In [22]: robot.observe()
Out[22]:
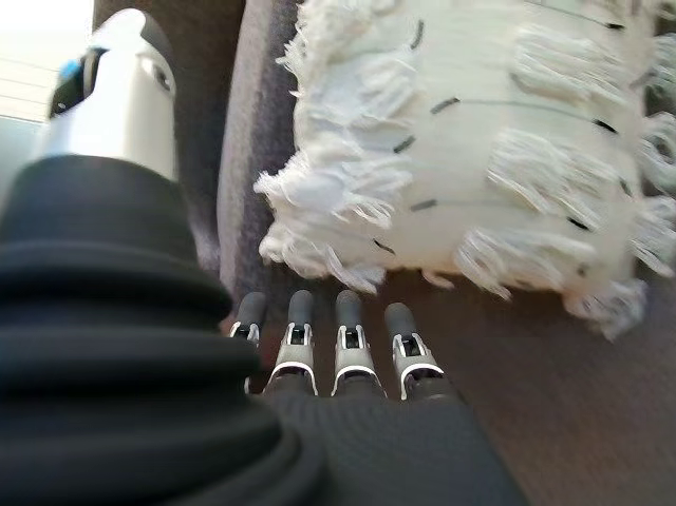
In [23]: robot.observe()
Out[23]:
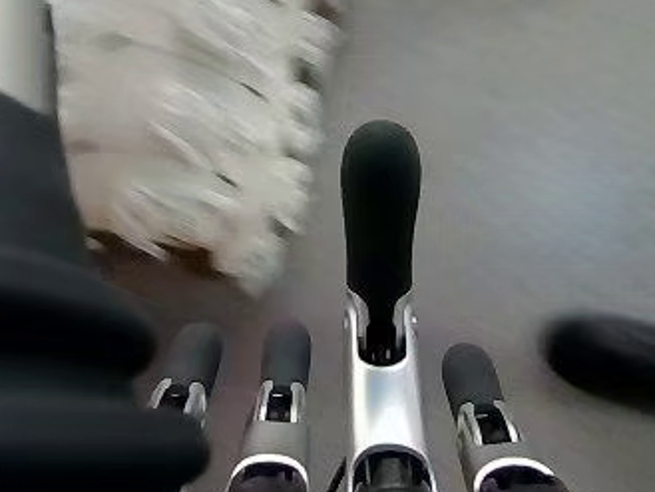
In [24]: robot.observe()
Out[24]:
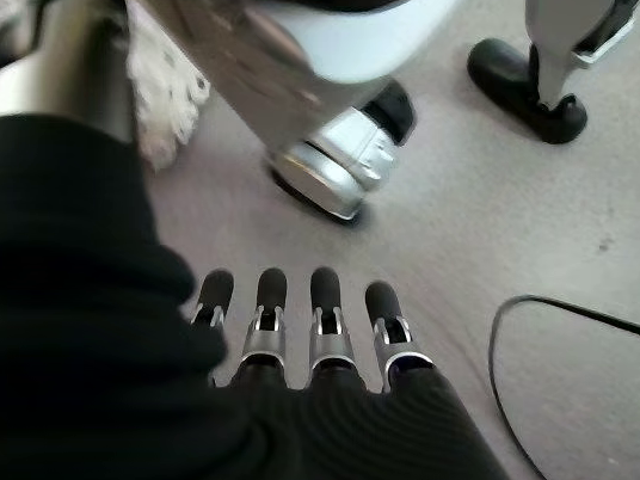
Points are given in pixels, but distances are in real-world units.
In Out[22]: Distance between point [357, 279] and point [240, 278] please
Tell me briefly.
Looks like 5 inches.
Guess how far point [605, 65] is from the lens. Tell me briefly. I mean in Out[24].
I'd say 21 inches.
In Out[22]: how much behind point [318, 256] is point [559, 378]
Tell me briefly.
by 4 inches
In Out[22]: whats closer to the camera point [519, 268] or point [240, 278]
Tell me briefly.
Should be point [519, 268].
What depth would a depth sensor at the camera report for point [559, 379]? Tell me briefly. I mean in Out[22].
15 inches.
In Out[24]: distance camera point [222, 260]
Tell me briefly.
I'd say 25 inches.
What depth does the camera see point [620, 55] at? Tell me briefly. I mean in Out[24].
Its depth is about 21 inches.
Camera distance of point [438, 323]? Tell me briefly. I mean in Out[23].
Maybe 22 inches.
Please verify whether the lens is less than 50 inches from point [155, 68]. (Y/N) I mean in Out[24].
Y
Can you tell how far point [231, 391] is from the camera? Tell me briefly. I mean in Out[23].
Looks like 24 inches.
